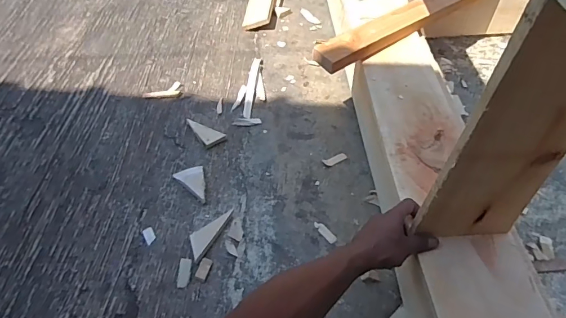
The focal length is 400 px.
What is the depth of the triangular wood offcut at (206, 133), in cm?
95.1
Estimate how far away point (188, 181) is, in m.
0.836
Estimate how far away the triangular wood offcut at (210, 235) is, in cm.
78.4
